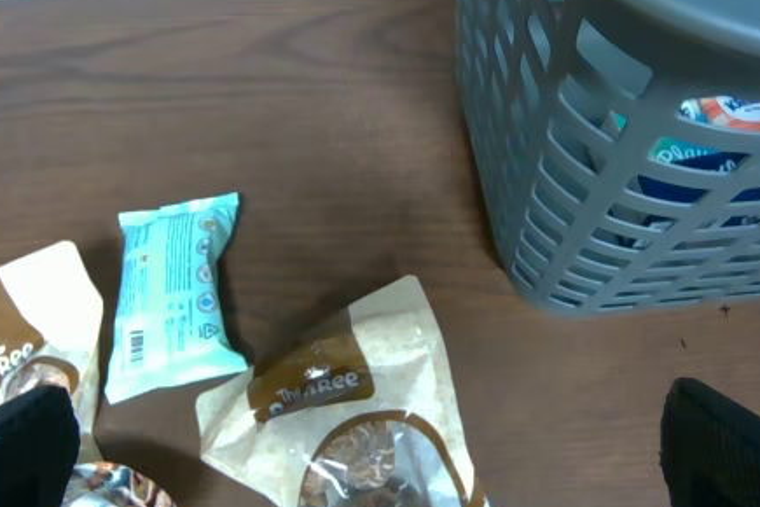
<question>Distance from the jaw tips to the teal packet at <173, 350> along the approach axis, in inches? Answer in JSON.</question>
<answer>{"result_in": 7.7}</answer>
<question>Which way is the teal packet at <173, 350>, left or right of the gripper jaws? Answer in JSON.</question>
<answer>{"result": "left"}</answer>
